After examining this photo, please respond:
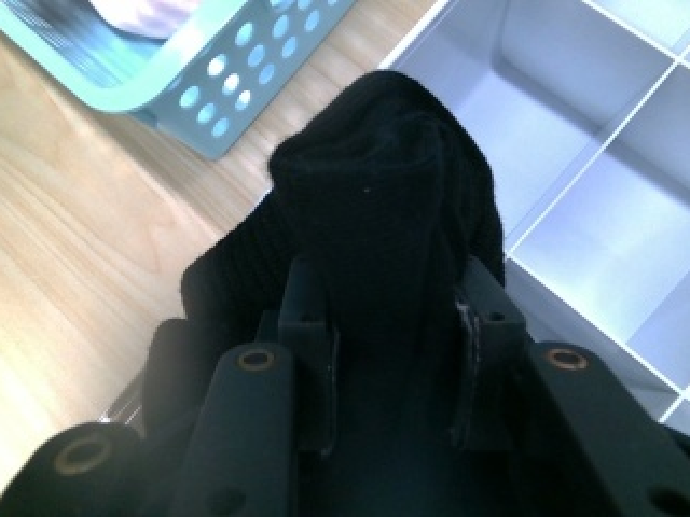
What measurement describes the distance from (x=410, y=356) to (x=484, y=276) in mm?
21

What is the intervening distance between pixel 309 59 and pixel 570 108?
0.388ft

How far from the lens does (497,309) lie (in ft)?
0.256

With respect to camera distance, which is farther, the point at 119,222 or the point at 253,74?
the point at 119,222

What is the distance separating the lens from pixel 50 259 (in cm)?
22.8

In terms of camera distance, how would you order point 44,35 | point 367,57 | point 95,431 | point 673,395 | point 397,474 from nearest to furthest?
point 95,431 < point 397,474 < point 673,395 < point 44,35 < point 367,57

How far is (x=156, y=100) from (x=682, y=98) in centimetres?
17.2

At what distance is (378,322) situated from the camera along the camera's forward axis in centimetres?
8.2

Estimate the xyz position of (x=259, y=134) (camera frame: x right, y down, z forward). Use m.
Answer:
(-0.040, -0.058, 0.219)

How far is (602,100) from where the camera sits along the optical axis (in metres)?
0.181

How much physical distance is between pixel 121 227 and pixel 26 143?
0.072 metres

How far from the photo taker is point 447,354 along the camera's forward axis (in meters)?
0.083

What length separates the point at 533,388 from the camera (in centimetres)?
6.7

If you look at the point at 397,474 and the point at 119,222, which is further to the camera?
the point at 119,222

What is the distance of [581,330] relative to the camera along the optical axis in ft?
0.495

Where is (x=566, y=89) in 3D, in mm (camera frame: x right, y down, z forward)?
(90, -69, 191)

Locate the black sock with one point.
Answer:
(384, 203)

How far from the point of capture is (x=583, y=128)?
198 millimetres
